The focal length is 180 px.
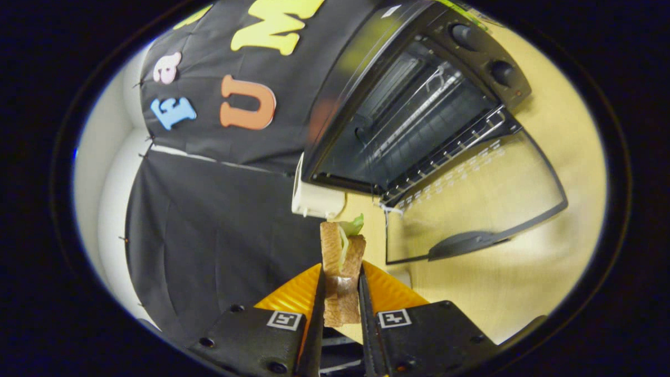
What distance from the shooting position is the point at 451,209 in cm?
22.5

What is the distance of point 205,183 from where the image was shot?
79.8 cm

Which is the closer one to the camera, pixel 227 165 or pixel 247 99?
pixel 247 99

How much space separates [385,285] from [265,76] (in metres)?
0.761

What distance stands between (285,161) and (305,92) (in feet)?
1.391

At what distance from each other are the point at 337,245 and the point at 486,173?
218 millimetres

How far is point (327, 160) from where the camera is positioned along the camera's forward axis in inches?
9.73

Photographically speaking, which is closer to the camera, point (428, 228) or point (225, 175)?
point (428, 228)

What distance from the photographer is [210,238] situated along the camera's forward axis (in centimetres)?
66.8

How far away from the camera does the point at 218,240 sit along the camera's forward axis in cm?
68.0

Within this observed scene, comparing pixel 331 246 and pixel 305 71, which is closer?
pixel 331 246

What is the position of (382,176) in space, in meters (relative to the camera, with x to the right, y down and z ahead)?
(0.083, -0.024, 0.308)

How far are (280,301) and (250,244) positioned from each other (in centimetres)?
77.5

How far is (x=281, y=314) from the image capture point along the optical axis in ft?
0.198

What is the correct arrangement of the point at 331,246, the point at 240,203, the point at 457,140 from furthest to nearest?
the point at 240,203 → the point at 457,140 → the point at 331,246

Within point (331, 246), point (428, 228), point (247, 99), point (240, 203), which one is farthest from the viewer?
point (240, 203)

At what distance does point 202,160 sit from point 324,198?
2.894 ft

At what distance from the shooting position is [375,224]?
412 mm

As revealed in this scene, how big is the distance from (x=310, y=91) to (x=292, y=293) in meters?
0.702

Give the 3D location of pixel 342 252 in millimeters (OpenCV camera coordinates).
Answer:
(5, 54, 124)

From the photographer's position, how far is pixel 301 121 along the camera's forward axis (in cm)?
70.1

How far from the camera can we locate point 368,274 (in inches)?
4.31

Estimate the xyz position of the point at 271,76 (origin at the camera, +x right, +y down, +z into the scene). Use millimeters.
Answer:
(-246, -486, 513)
